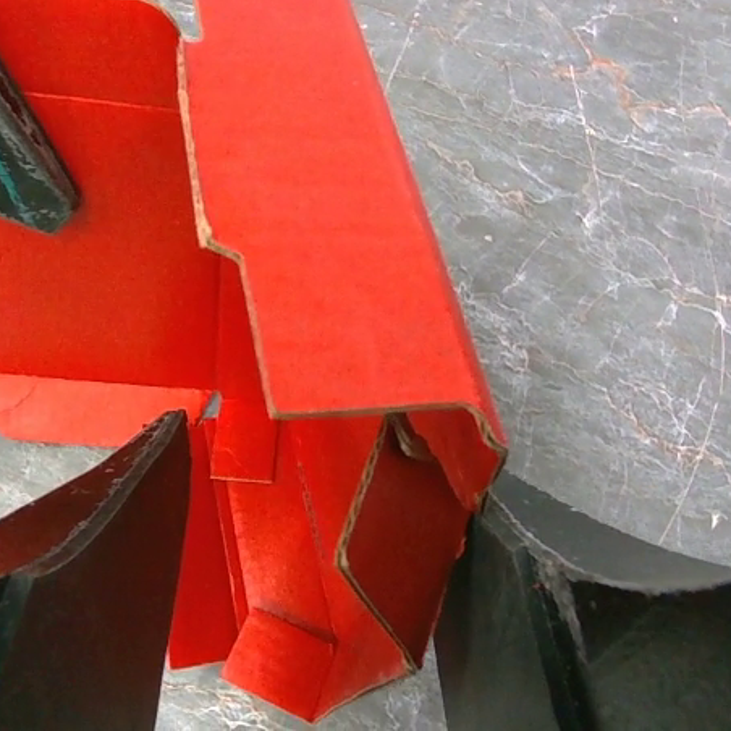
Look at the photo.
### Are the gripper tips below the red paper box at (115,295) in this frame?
Yes.

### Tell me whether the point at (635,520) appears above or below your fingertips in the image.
Below.

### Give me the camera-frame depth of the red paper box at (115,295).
About 0.186 metres.

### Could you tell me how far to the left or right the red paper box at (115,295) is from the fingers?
Left by 0.049 metres.

